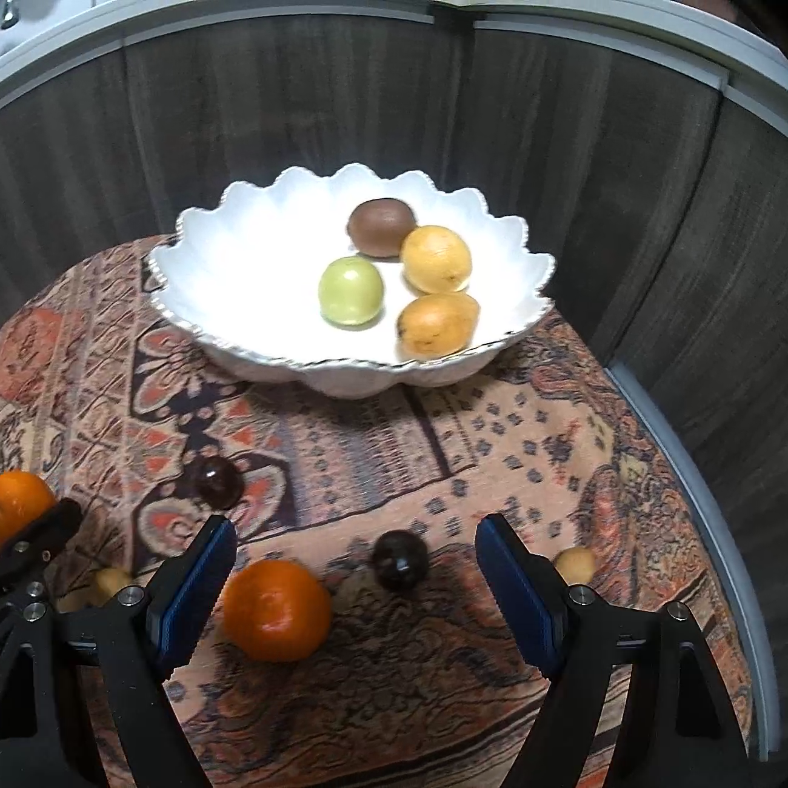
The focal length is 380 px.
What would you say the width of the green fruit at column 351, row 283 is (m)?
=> 0.044
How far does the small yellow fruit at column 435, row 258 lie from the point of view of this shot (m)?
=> 0.246
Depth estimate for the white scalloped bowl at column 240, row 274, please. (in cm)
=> 28.1
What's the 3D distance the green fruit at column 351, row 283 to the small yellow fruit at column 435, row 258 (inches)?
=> 2.6
